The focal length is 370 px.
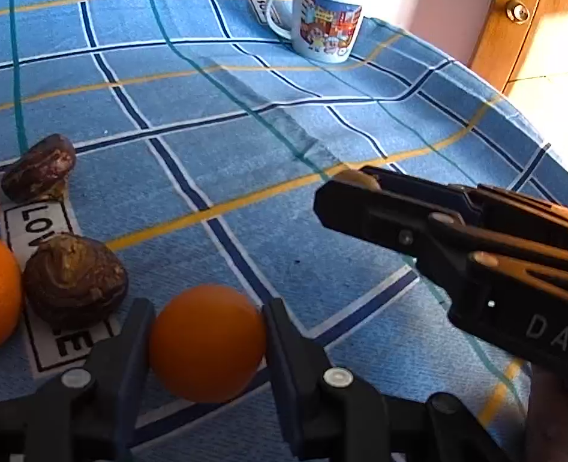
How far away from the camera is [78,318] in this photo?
106mm

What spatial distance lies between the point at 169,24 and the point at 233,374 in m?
0.367

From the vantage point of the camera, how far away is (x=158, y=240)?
6.12 inches

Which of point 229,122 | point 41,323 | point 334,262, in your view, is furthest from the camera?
point 229,122

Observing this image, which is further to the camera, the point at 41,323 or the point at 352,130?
the point at 352,130

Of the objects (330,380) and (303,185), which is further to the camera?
(303,185)

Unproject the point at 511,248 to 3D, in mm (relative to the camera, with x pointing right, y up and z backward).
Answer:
(64, -5, -88)

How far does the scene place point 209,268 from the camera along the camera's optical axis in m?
0.154

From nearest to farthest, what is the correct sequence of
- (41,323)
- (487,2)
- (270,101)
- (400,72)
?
(41,323), (270,101), (400,72), (487,2)

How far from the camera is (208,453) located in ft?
0.330

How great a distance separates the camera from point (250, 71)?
0.316m

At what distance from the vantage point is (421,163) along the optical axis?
0.282 m

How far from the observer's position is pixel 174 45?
1.070ft

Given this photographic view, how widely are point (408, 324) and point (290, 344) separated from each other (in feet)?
0.280

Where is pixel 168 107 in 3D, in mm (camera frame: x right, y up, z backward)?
(-78, 87, -237)

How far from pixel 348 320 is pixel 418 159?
18.4 centimetres

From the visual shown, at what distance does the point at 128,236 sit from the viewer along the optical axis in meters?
0.152

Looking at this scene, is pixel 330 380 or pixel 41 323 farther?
pixel 41 323

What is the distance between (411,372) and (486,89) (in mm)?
360

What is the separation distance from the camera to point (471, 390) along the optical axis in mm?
144

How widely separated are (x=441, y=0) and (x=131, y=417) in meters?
1.161

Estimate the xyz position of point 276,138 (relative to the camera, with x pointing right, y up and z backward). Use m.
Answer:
(-0.004, 0.061, -0.237)
